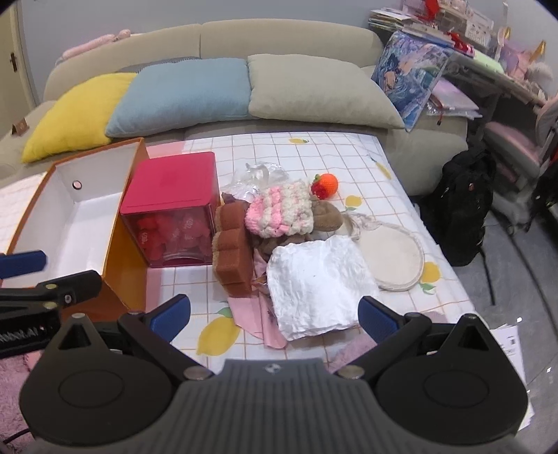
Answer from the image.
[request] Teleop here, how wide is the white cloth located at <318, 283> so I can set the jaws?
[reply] about 117 millimeters
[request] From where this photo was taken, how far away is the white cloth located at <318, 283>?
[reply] about 282 millimeters
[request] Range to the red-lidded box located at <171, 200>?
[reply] about 285 millimeters
